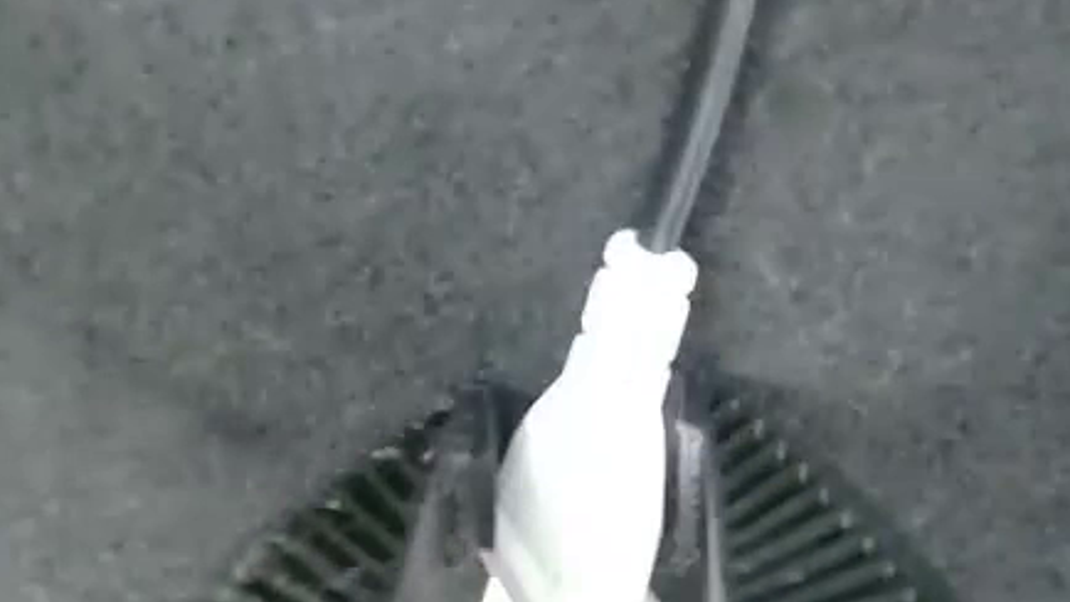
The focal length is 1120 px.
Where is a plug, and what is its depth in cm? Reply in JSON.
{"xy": [590, 494], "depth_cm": 11.4}
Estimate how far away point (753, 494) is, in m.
0.106
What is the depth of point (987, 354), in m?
0.114
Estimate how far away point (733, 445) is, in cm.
11.2
